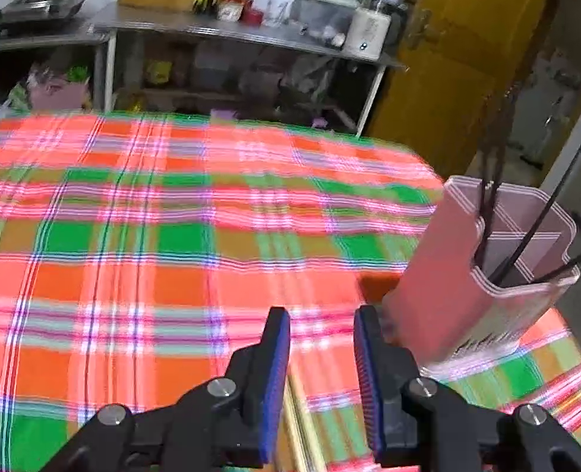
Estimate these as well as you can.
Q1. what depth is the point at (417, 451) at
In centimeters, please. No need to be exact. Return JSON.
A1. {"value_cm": 6}

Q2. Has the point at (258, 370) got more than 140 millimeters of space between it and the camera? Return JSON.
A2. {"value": false}

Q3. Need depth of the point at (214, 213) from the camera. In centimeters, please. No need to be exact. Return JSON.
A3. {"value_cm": 37}

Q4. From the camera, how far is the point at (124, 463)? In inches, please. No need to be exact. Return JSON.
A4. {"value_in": 2}

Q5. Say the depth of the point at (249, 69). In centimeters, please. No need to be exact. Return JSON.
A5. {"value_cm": 145}

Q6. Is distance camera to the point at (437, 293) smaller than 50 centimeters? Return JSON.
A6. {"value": true}

